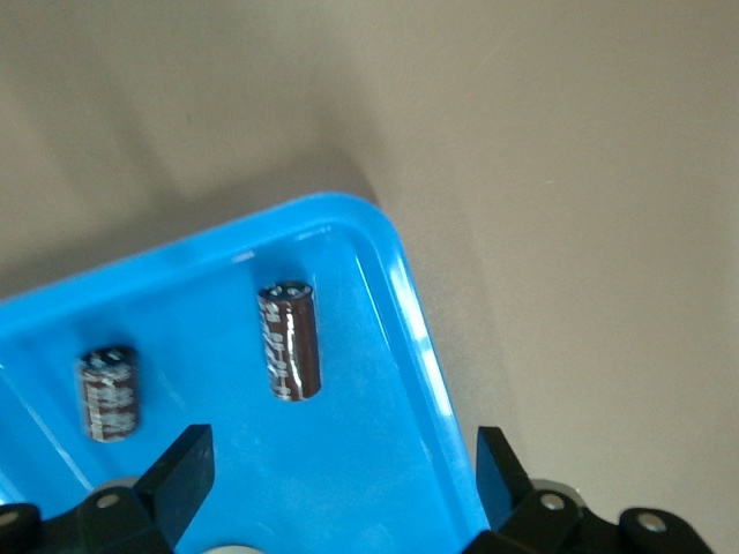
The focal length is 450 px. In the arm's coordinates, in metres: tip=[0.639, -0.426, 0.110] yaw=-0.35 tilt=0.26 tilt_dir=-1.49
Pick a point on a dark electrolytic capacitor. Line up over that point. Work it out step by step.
Dark electrolytic capacitor: at (289, 342)
Where the gripper would land: (335, 330)
Error right in the picture ~ -0.025 m
Error up in the picture ~ 0.008 m, ignoring height (the point only appears below the landing spot because of the viewpoint)
Picture right, in the arm's axes = (cos(yaw), sin(yaw)) = (cos(-0.35), sin(-0.35)) = (0.939, -0.343)
Picture up, in the arm's axes = (-sin(yaw), cos(yaw)) = (0.343, 0.939)
Move = error right * picture right + error up * picture up = -0.025 * (0.939, -0.343) + 0.008 * (0.343, 0.939) = (-0.021, 0.016) m
Target = tip + move = (0.639, -0.426) + (-0.021, 0.016) = (0.618, -0.410) m
Distance to move = sqrt((-0.021)**2 + 0.016**2) = 0.026 m
Lined up already (within 0.02 m)? 0.026 >= 0.02, so no
